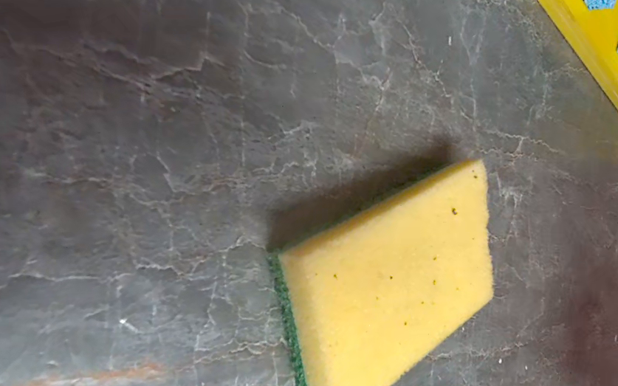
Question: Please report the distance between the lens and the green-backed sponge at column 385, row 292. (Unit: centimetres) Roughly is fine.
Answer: 20 centimetres.

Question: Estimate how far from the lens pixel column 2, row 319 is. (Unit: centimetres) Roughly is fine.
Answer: 13 centimetres.

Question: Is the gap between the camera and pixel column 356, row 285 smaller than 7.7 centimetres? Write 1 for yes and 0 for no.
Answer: 0

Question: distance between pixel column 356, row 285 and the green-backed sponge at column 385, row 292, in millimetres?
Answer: 18 millimetres.

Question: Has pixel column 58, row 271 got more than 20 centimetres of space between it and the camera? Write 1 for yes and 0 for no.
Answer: 0

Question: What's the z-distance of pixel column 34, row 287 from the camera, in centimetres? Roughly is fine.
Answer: 14 centimetres.

